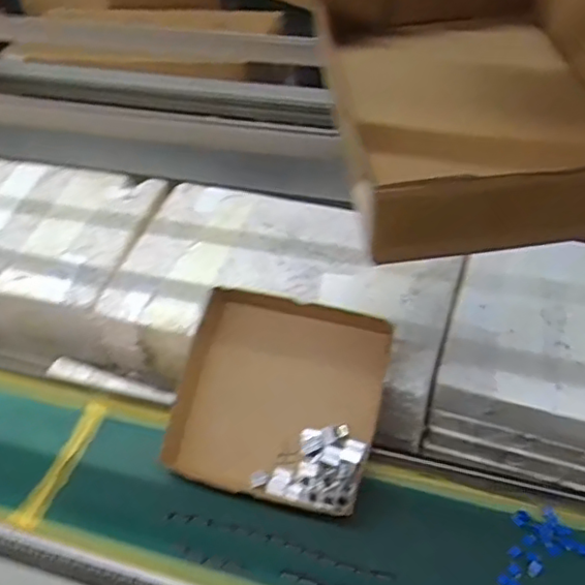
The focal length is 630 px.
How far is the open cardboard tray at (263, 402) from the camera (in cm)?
74.4
